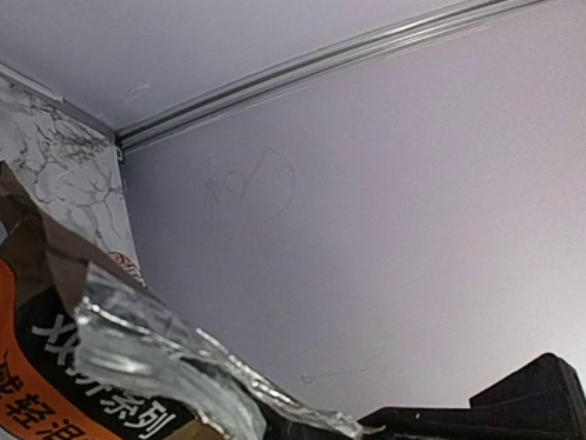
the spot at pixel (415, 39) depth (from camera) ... 0.695 meters
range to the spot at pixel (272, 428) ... 0.089 meters
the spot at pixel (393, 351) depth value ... 0.634 meters
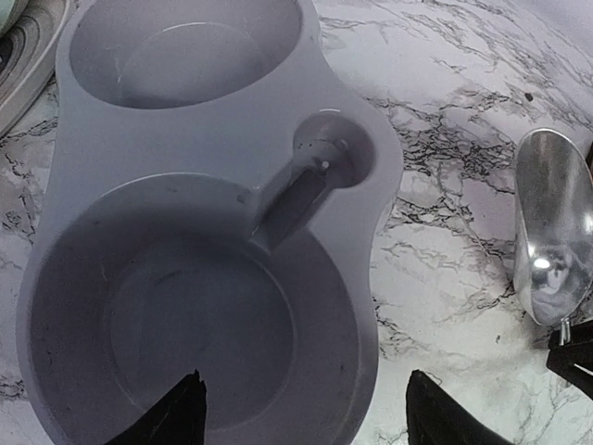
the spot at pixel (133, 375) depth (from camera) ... 0.122 meters
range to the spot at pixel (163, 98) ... 0.163 meters
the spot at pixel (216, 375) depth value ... 0.130 meters
